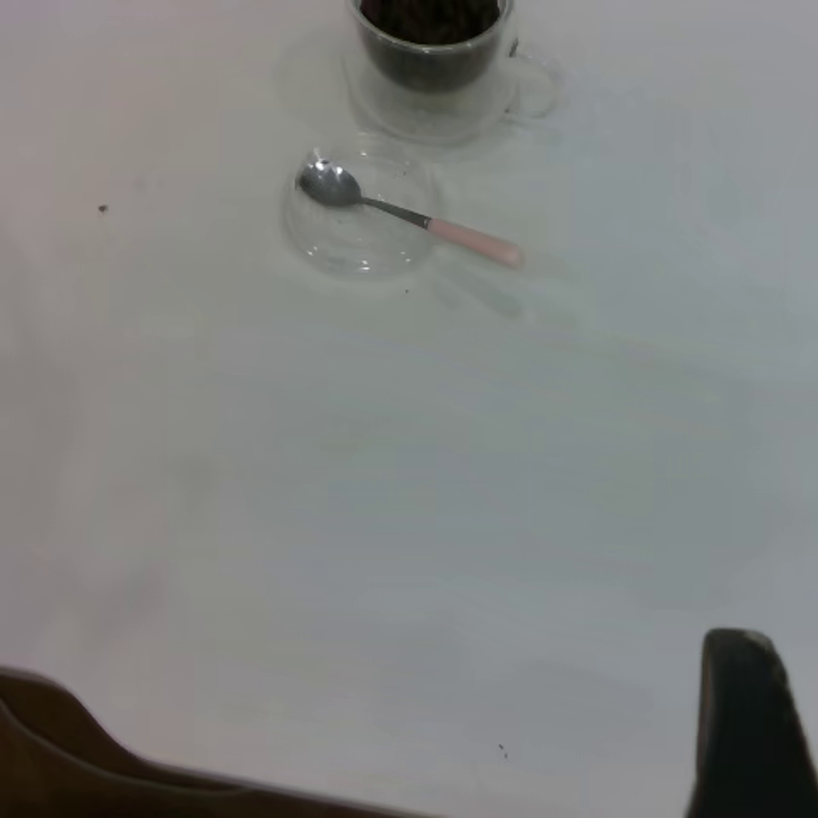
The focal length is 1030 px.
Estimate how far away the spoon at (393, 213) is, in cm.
56.9
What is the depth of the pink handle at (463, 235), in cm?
57.8
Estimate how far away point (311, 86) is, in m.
0.61
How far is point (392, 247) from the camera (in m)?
0.56
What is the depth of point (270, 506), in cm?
48.6
